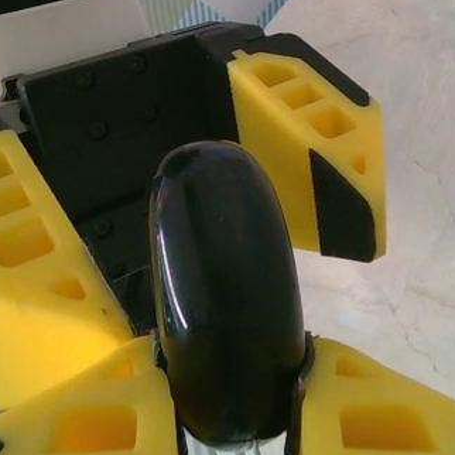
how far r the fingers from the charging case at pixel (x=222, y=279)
29 mm
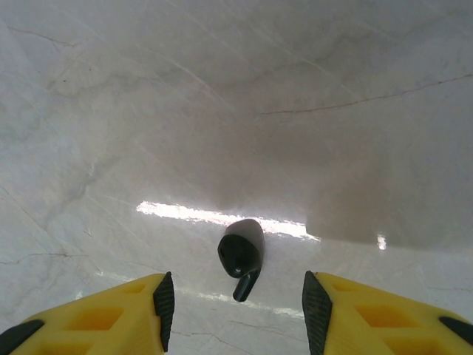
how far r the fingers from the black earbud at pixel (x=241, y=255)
16 mm
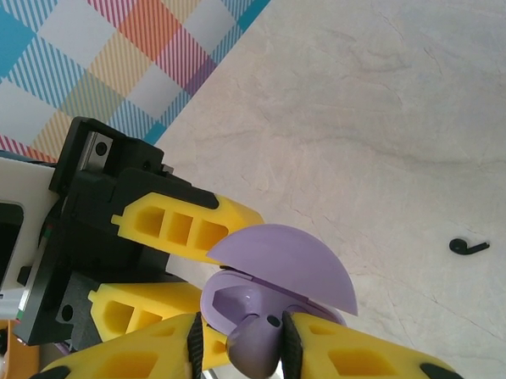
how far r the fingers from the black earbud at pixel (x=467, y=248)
328 mm
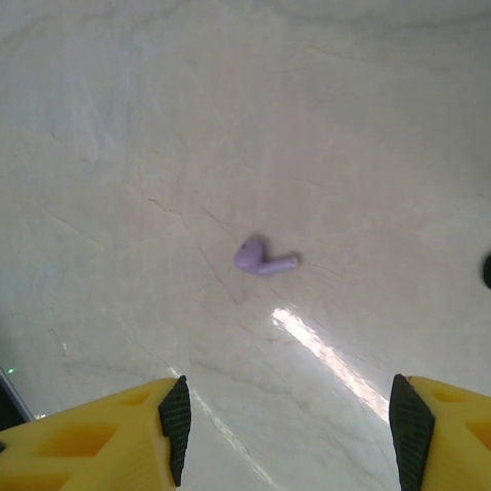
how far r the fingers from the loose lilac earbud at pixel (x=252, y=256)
112 mm
